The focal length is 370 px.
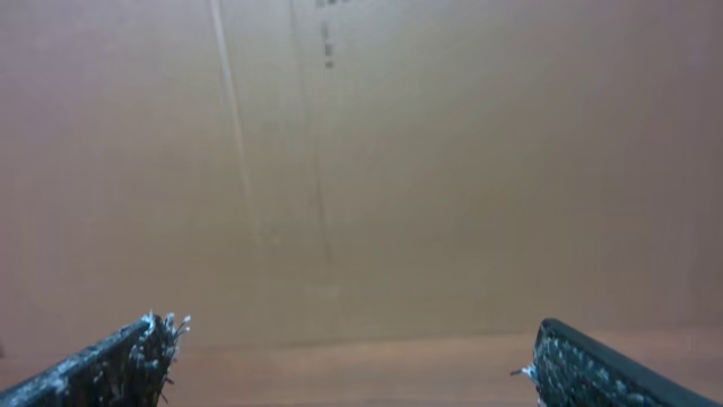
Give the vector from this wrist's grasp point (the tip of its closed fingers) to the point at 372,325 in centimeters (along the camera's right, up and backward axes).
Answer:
(2.7, -20.5, -61.5)

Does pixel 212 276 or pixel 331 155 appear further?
pixel 212 276

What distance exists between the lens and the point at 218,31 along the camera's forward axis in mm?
641

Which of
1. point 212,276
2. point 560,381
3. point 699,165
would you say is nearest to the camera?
point 560,381

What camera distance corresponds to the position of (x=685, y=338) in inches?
23.13

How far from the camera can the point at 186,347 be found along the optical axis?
782 mm

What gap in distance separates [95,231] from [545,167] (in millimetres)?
882

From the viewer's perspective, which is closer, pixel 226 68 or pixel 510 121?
pixel 510 121

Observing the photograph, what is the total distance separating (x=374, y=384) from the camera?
1.936 ft

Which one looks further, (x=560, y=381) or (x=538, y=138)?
(x=538, y=138)

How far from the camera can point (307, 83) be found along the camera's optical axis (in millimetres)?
636

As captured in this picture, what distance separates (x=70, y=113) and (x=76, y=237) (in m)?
0.259

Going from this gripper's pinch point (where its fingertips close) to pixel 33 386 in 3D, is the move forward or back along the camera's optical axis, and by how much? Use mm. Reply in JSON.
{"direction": "back", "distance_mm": 35}

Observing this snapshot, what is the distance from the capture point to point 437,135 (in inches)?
24.44

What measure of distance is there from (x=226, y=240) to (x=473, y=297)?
0.484 m

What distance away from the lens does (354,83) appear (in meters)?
0.624

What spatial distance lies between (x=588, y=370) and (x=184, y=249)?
0.775m

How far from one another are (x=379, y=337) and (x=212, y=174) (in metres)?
0.448

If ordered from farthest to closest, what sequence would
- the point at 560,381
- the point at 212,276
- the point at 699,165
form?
the point at 212,276, the point at 699,165, the point at 560,381

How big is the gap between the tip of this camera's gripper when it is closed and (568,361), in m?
0.049

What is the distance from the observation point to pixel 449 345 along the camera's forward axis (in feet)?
2.172

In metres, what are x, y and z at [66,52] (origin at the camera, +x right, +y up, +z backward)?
(-0.557, 0.284, -0.690)

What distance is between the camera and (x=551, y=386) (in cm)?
8.7

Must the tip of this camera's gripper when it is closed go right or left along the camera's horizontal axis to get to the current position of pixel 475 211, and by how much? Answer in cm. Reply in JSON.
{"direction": "right", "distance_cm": 20.4}

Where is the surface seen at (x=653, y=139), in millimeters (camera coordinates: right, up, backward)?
(466, 98, -572)

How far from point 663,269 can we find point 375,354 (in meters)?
0.515

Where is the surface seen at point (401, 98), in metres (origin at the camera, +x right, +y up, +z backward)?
(0.073, 0.173, -0.617)
